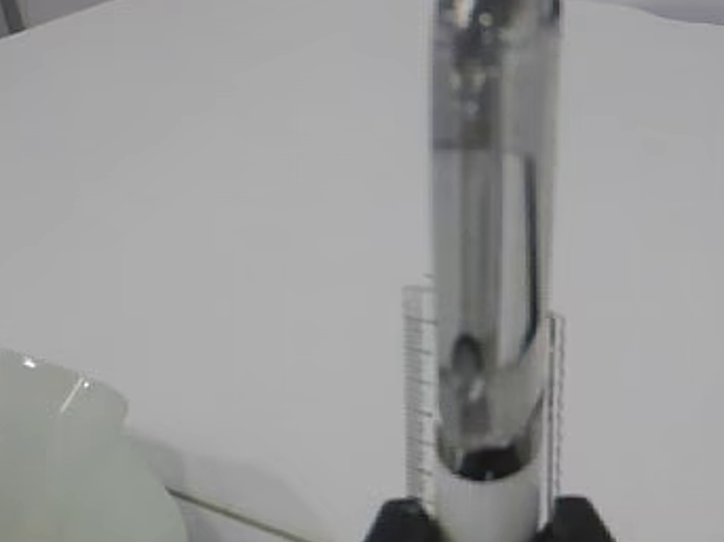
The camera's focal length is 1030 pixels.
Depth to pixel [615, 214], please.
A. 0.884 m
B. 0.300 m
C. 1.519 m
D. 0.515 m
D. 0.515 m

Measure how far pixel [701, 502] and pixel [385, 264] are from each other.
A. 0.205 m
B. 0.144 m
A. 0.205 m

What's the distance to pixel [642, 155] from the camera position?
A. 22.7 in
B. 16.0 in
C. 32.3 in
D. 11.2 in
A. 22.7 in

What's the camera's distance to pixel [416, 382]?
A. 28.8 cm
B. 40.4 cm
B. 40.4 cm

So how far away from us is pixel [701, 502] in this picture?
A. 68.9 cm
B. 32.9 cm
B. 32.9 cm

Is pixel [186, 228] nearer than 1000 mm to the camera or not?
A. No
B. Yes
B. Yes

